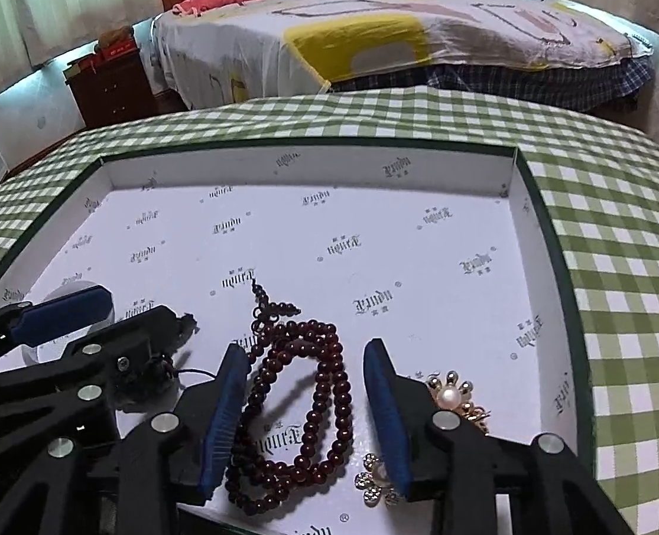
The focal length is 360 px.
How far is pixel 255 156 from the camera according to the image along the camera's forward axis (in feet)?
0.778

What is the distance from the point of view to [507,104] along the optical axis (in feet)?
1.187

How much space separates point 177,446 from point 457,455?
6.1cm

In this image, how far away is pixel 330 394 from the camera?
13.3 cm

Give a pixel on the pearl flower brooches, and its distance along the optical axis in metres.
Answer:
(450,400), 0.124 metres

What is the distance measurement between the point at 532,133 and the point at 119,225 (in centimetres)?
39.4

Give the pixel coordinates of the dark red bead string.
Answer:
(308, 408)

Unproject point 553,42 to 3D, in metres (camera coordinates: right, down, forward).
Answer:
(0.534, -0.515, 0.601)

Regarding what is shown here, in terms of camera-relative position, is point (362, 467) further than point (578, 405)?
Yes

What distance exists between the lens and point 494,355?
0.142m

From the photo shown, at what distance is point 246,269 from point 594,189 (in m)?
0.253

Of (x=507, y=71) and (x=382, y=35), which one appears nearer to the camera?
(x=382, y=35)

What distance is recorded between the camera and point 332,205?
0.223 m

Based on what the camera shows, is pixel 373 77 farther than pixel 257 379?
Yes

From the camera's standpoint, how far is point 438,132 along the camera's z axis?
272 mm

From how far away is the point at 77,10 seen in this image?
136.1 cm

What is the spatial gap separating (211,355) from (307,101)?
32.9cm

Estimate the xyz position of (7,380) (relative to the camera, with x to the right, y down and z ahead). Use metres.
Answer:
(-0.087, 0.032, 0.066)

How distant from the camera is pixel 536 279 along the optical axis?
6.06 inches
